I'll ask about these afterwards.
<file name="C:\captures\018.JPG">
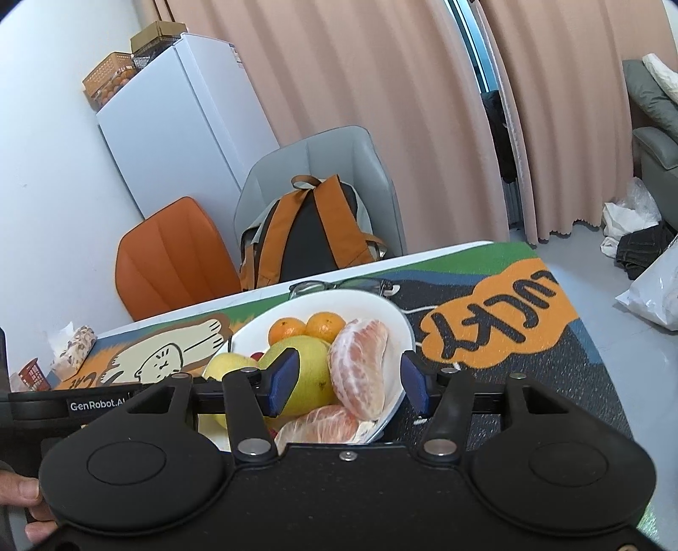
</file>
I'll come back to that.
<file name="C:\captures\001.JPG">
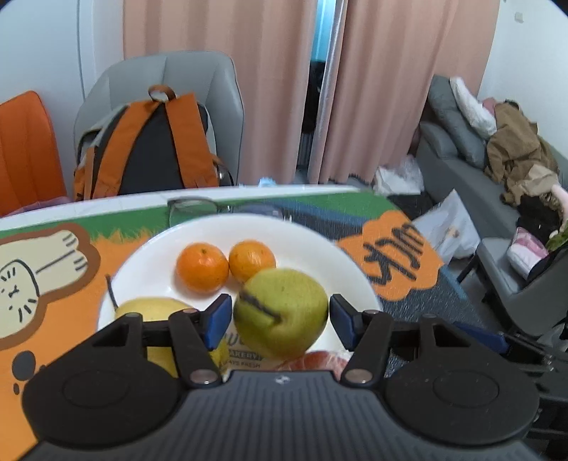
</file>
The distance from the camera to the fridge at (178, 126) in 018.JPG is thirty-six inches.
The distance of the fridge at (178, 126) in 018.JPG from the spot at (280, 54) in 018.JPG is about twenty-four inches.
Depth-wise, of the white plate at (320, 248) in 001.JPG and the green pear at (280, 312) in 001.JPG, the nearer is the green pear.
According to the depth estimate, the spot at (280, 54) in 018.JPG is forty-five inches from the camera.
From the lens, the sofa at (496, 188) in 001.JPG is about forty-nine inches away.
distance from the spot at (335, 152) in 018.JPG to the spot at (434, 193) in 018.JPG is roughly thirty-two inches
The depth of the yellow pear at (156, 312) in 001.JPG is five inches.
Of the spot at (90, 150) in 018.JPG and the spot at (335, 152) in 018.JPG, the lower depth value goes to the spot at (335, 152) in 018.JPG.
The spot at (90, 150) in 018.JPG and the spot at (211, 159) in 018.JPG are twenty-three inches apart.
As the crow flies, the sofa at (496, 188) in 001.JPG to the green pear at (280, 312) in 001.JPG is seventy-one inches.
